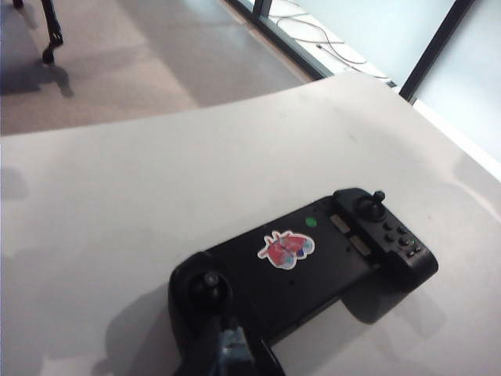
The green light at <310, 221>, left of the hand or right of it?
Right.
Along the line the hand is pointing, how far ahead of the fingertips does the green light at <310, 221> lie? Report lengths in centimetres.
Approx. 20.0 cm.
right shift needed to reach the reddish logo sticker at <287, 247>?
Yes.
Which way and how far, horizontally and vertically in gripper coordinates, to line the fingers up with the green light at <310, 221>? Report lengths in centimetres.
5.5 cm right and 10.0 cm down.
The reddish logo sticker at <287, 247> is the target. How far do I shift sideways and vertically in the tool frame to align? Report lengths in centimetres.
3.3 cm right and 10.4 cm down.
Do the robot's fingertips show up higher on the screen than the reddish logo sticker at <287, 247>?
No.
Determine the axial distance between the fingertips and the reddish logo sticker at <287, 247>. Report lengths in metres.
Approx. 0.168 m.
